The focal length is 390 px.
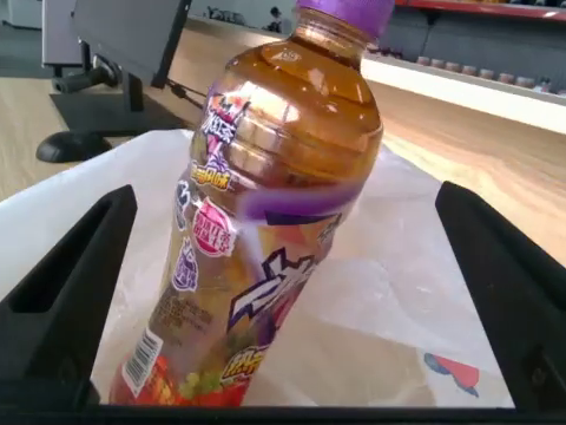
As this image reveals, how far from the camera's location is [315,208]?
119mm

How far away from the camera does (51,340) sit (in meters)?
0.069

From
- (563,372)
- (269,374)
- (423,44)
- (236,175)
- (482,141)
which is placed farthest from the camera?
(423,44)

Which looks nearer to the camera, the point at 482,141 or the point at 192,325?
the point at 192,325

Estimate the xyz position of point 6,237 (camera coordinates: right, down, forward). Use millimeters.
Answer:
(-99, 9, 132)

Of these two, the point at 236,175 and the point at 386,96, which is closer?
the point at 236,175

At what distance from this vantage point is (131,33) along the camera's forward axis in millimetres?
506

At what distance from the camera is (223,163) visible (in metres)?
0.115

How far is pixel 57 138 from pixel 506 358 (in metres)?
0.526

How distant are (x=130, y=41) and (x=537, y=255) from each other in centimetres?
55.0

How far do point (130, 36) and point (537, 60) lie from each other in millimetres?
1810

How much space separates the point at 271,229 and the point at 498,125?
36.6 cm

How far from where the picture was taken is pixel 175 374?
15.0cm

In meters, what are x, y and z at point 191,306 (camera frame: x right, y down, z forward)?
(-0.034, 0.035, 0.141)

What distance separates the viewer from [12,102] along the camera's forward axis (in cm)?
62.6

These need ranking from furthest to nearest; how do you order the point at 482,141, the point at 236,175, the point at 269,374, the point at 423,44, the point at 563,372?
the point at 423,44 → the point at 482,141 → the point at 269,374 → the point at 236,175 → the point at 563,372

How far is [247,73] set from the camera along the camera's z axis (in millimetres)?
112

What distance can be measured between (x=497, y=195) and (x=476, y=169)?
0.034 m

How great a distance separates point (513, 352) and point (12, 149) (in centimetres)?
55.9

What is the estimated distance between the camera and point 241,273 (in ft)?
0.423

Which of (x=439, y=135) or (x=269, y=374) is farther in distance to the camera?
(x=439, y=135)

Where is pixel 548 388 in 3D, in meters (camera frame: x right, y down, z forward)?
(0.051, 0.034, 0.076)

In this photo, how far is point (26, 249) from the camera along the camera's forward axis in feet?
0.456
